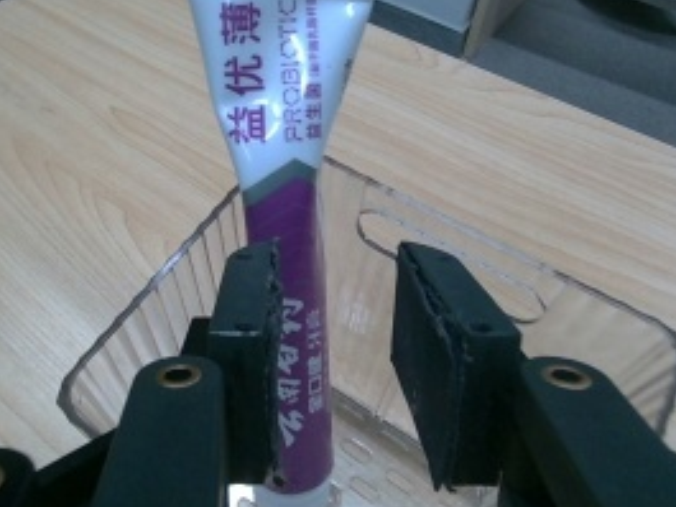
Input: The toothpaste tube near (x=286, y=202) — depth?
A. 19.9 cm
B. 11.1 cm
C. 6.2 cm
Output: B
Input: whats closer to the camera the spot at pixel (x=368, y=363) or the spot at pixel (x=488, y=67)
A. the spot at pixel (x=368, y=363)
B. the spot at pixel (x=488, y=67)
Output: A
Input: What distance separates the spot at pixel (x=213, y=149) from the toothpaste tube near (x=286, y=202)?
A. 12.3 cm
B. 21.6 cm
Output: B
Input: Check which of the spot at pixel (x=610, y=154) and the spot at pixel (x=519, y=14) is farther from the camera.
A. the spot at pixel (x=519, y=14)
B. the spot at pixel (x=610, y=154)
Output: A
